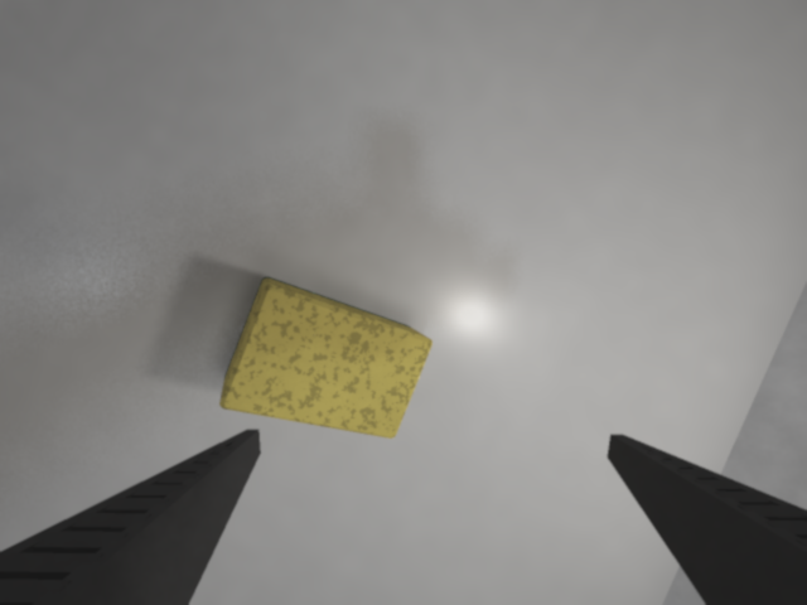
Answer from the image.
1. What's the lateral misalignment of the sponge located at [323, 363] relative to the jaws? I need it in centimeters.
Left 4.7 centimeters.
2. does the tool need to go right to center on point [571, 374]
Yes.
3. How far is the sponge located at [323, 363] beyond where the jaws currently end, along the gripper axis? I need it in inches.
2.9 inches.
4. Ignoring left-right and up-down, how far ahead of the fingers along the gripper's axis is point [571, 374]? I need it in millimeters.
187 millimeters.
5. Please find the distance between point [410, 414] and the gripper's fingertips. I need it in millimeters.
144 millimeters.
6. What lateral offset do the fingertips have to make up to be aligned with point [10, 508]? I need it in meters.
Left 0.188 meters.
